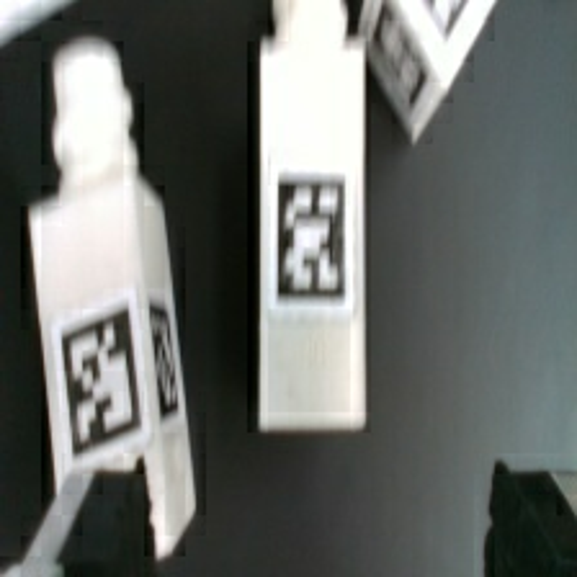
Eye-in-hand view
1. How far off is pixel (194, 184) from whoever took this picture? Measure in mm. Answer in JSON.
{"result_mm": 149}
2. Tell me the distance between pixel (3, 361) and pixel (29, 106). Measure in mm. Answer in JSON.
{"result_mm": 53}
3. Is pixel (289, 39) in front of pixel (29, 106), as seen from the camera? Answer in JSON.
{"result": true}
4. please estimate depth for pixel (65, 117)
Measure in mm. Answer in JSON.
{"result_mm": 126}
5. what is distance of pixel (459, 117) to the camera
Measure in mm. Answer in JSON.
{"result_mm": 150}
